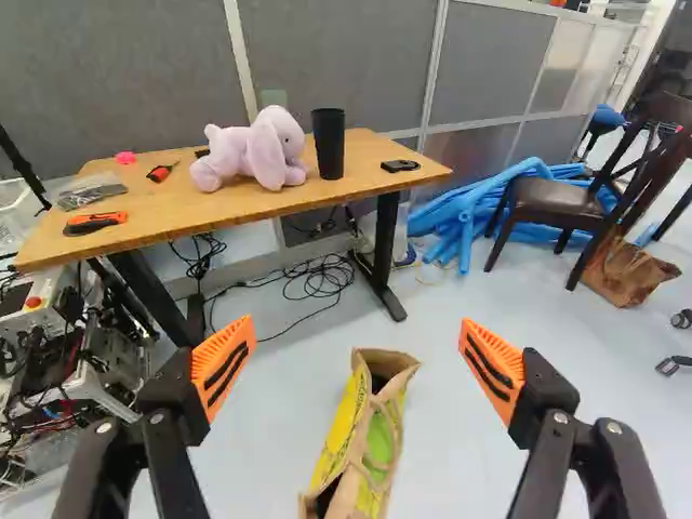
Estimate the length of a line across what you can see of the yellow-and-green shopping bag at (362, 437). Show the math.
Physical size ≈ 21.8 cm
Edge pixels: (329, 429), (401, 448)
Apparent size = √((401 - 329)² + (448 - 429)²) = 74 px
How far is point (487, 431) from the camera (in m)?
0.88
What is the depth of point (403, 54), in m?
1.16
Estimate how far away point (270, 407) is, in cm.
93.1
